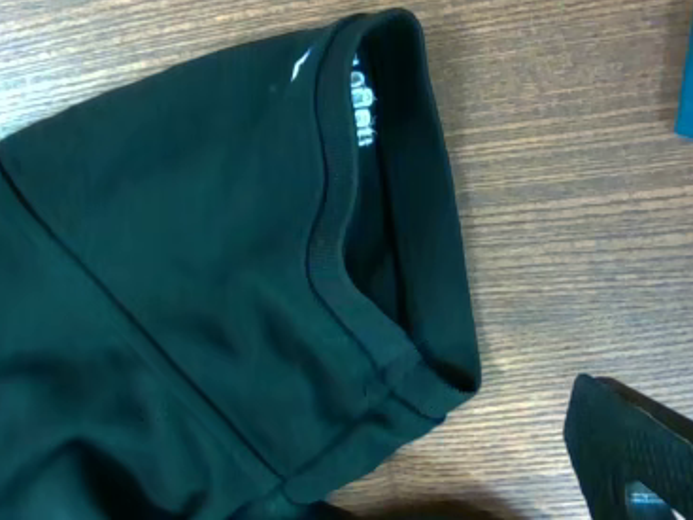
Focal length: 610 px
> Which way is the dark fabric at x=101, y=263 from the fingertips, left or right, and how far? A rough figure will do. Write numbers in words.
Left: seven centimetres.
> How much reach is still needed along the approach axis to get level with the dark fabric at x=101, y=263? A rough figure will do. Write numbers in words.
Twelve centimetres.
